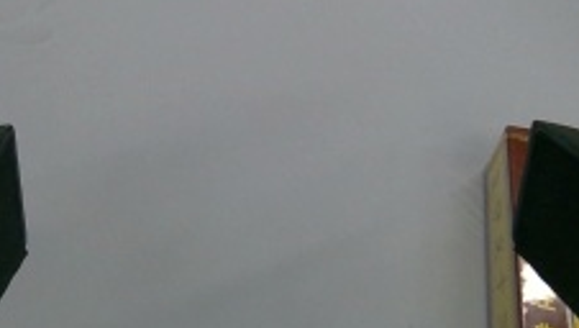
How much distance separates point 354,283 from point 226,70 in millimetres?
101

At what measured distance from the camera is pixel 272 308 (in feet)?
0.55

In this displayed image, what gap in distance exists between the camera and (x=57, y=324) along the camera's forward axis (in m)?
0.16

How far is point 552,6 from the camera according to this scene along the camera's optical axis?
0.857 ft

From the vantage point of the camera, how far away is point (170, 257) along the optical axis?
6.93 inches

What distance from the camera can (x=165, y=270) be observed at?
6.81 inches

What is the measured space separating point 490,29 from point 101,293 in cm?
19.2

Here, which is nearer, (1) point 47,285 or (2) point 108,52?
(1) point 47,285

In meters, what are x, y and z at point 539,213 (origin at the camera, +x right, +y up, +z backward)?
(0.039, -0.008, -0.095)

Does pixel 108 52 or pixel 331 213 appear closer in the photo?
pixel 331 213

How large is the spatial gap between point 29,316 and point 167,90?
99 mm

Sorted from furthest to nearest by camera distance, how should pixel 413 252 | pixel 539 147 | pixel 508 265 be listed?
pixel 413 252 → pixel 508 265 → pixel 539 147

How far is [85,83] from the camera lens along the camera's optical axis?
0.22 metres

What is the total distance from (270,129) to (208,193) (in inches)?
1.41

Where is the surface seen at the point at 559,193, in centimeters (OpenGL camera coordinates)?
(4.0, -0.4, -9.0)

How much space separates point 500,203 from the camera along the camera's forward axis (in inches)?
6.97

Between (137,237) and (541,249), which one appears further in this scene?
(137,237)

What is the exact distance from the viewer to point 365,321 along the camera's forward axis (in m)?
0.17

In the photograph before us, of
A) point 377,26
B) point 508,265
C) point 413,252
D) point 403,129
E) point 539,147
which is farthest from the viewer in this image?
point 377,26

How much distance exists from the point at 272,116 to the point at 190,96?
0.111ft

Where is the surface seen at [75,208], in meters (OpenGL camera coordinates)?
(-0.073, -0.016, -0.184)

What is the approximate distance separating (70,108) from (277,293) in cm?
10.9

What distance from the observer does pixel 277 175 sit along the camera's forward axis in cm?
19.7
